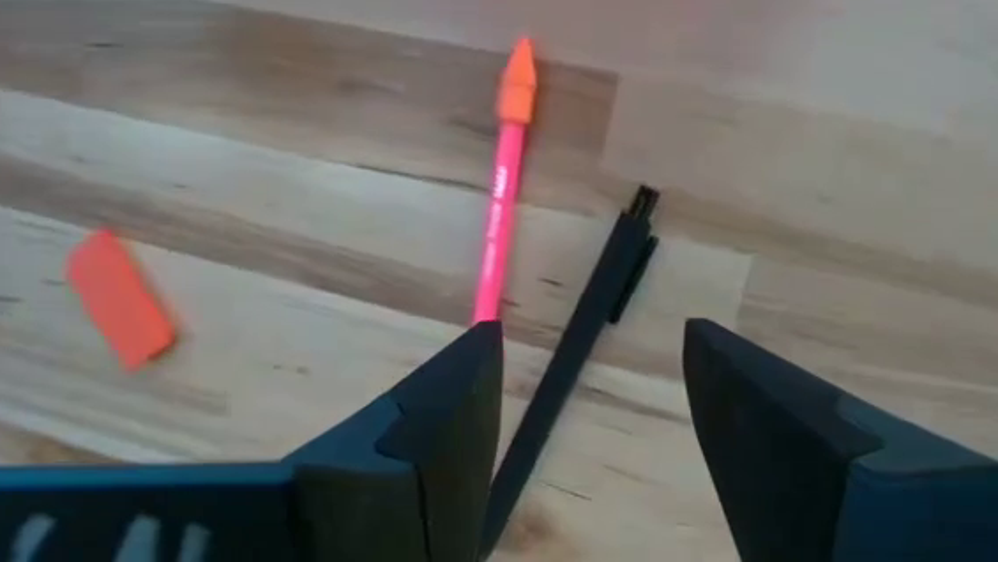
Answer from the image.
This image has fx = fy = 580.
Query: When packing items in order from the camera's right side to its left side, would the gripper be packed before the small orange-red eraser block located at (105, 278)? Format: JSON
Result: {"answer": "yes"}
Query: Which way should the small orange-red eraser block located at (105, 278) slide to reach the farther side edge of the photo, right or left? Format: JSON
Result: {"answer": "right"}
